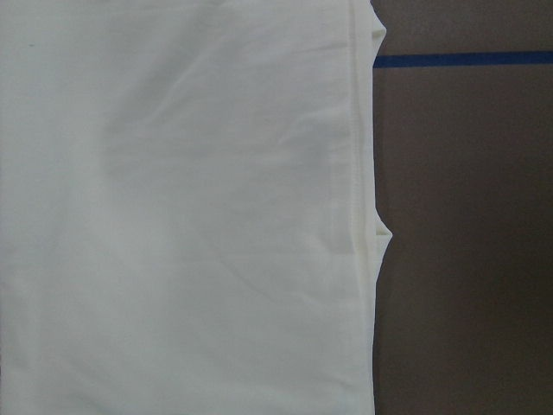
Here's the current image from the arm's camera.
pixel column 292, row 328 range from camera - 32 cm
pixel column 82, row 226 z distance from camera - 34 cm
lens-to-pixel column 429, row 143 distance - 32 cm
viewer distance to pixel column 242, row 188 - 33 cm
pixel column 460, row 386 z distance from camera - 31 cm
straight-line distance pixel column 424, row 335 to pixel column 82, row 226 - 30 cm
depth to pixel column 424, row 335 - 32 cm
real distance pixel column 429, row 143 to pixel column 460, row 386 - 19 cm
